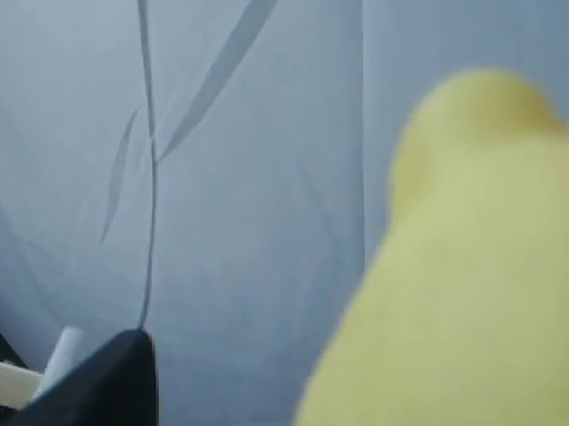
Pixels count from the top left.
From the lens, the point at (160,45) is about 16 inches away.
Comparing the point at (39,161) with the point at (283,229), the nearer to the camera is the point at (283,229).
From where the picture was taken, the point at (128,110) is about 18 inches away.
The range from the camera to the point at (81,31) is 17 inches.
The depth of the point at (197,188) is 18 inches.
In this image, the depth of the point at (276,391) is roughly 20 inches.
